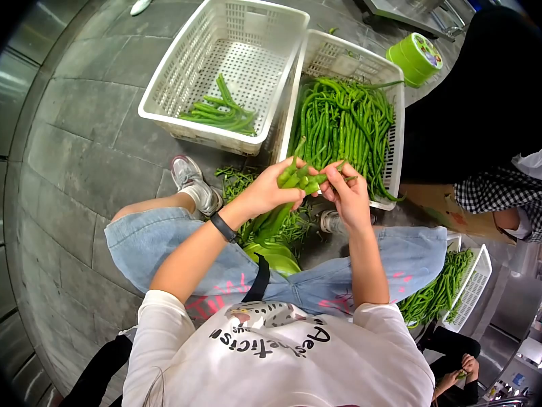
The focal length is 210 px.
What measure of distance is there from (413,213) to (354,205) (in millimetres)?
840

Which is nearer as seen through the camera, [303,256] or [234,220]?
[234,220]

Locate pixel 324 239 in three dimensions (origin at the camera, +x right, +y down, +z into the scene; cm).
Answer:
(22.0, 14.9, 83.0)

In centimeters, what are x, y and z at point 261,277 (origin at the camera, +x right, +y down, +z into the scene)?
(-2.2, 16.4, 43.8)

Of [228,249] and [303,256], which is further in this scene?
[303,256]

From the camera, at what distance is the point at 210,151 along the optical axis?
2.479 feet

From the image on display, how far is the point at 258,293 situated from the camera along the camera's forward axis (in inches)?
16.38

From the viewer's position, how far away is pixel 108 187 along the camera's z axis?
71.6 cm

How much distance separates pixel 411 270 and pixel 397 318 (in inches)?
5.82

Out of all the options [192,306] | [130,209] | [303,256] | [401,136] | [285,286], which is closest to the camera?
[130,209]

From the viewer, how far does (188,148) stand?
0.75 m

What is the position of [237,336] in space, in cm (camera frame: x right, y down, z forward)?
(-4.8, 18.3, 24.2)

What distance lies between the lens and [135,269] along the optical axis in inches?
11.68

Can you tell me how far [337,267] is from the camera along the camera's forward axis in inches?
19.30

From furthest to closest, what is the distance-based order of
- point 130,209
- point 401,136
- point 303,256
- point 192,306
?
1. point 303,256
2. point 401,136
3. point 192,306
4. point 130,209

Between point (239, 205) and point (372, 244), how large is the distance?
23.2 centimetres

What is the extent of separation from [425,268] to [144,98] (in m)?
0.85

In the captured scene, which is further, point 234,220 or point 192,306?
point 192,306

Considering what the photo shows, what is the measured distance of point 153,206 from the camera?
38.0cm

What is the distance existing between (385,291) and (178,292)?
38.9 centimetres

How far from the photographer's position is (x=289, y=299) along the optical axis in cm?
42.8

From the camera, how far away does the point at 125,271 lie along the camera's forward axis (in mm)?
303

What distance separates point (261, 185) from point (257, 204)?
2.9cm
